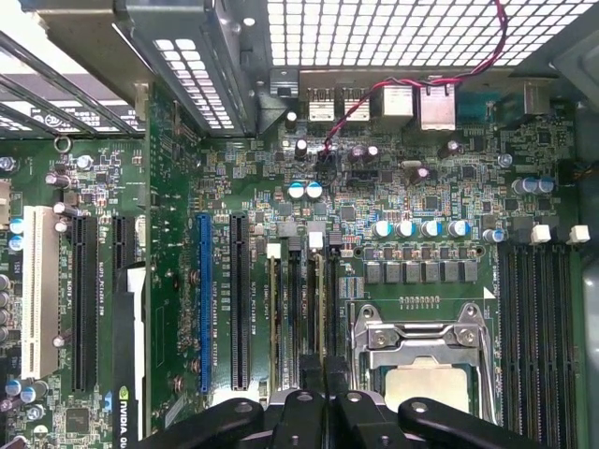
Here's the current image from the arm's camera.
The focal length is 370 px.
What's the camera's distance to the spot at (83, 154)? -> 19.9 centimetres
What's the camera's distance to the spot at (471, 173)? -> 20.3 centimetres
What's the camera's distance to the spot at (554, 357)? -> 19.6 centimetres
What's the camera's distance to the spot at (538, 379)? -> 19.7 centimetres
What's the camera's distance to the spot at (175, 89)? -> 13.8 centimetres
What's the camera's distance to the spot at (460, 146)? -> 20.3 centimetres
